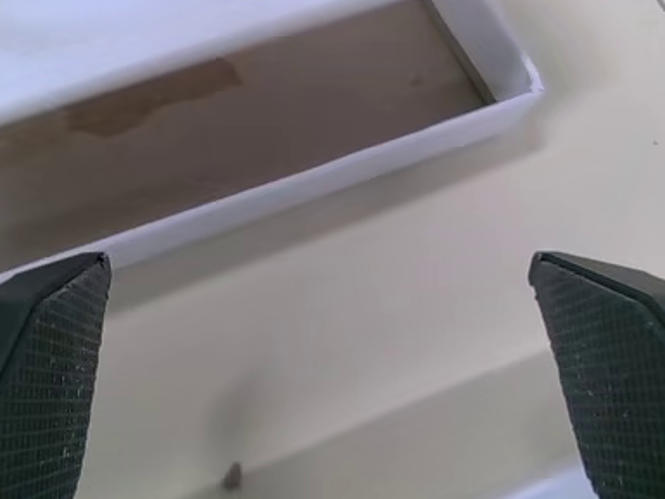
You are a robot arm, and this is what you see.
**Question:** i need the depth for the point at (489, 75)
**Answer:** 210 millimetres

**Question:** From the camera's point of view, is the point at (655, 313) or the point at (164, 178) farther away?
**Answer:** The point at (164, 178)

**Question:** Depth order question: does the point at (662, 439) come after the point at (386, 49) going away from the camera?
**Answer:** Nope

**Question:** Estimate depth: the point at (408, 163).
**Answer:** 193 millimetres

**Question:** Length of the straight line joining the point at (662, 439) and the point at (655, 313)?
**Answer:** 14 millimetres

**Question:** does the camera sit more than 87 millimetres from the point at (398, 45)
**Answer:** Yep

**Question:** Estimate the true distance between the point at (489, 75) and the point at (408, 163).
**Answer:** 42 millimetres

